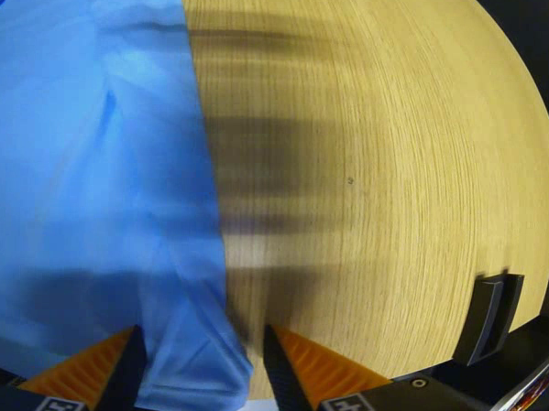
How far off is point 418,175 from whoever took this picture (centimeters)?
around 15.6 cm

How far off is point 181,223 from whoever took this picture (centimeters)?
around 12.6 cm

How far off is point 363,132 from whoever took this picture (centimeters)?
around 15.1 cm

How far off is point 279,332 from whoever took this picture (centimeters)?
around 12.4 cm

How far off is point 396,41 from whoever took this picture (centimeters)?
around 17.2 cm

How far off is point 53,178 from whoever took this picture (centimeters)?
around 11.1 cm

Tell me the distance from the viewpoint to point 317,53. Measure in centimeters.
around 15.3 cm

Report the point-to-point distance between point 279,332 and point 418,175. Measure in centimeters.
around 12.1 cm

